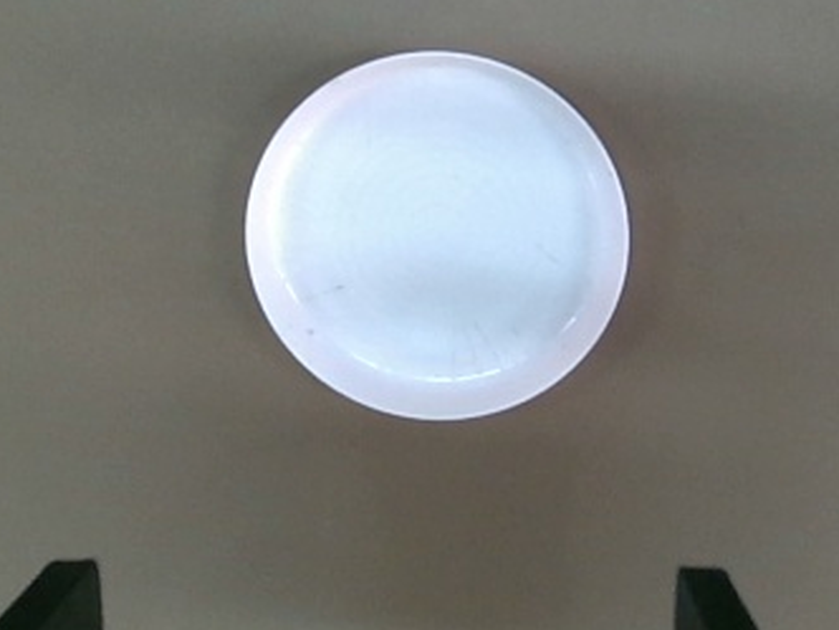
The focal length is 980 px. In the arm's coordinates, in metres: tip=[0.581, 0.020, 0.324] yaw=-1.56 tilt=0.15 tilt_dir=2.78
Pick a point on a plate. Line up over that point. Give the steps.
Plate: at (435, 206)
Going straight down, the gripper lands at: (468, 187)
Error right in the image ≈ -0.016 m
Error up in the image ≈ -0.009 m
Image right, in the arm's axes = (cos(yaw), sin(yaw)) = (cos(-1.56), sin(-1.56)) = (0.011, -1.000)
Image up, in the arm's axes = (-sin(yaw), cos(yaw)) = (1.000, 0.011)
Move = error right * image right + error up * image up = -0.016 * (0.011, -1.000) + (-0.009) * (1.000, 0.011) = (-0.009, 0.016) m
Target = tip + move = (0.581, 0.020) + (-0.009, 0.016) = (0.572, 0.036) m
Length of the move = sqrt((-0.009)^2 + 0.016^2) = 0.018 m
Lined up before moving (within 0.02 m)? 0.018 < 0.02, so yes
